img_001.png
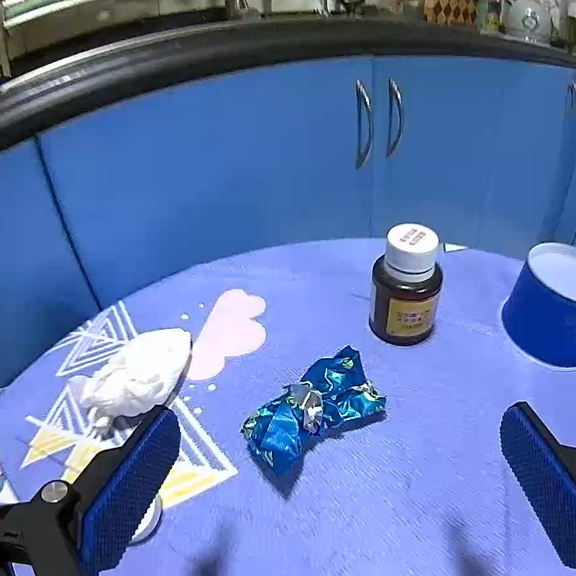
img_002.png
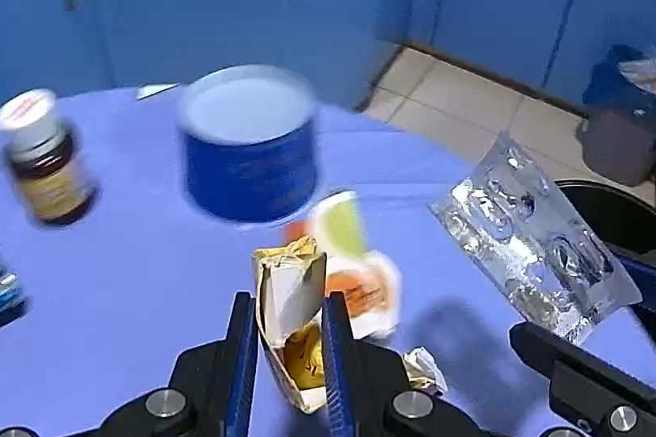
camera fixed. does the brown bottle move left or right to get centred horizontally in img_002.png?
right
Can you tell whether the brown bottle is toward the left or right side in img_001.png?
right
